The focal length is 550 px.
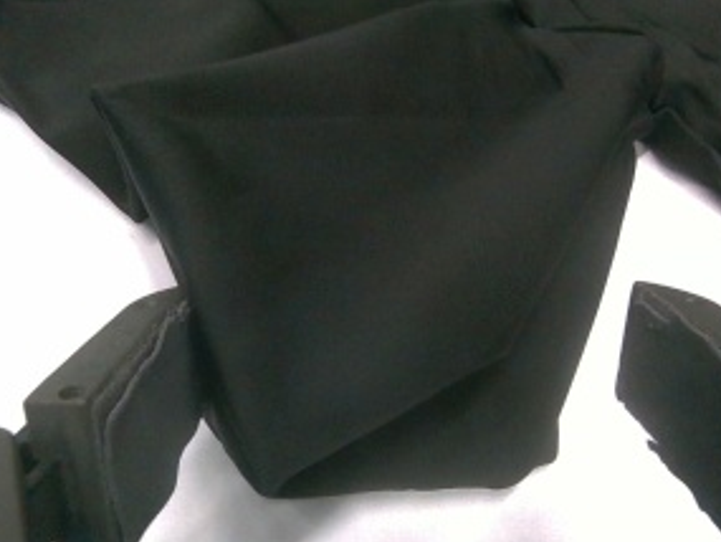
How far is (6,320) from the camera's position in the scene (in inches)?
5.01

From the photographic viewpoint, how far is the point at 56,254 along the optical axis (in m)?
0.136

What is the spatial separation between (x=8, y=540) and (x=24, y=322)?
3.63 inches

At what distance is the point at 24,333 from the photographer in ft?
0.416

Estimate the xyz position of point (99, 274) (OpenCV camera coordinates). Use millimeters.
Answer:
(-65, 1, 136)

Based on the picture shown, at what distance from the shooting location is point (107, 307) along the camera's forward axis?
13.0 cm

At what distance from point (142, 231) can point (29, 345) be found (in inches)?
1.44

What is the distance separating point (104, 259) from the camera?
138 mm

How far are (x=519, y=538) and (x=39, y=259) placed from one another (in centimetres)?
13.3

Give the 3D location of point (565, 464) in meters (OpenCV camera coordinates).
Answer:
(0.049, 0.046, 0.130)

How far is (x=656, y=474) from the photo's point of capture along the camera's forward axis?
13.9 centimetres

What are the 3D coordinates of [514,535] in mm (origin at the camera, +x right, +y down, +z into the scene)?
(36, 61, 126)

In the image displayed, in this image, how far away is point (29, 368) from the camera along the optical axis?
120 mm

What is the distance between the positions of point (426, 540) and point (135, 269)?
9.3 cm

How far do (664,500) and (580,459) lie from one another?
25 mm

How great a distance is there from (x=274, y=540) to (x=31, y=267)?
0.087m

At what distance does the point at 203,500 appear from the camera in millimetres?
113

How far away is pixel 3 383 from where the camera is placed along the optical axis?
0.386ft
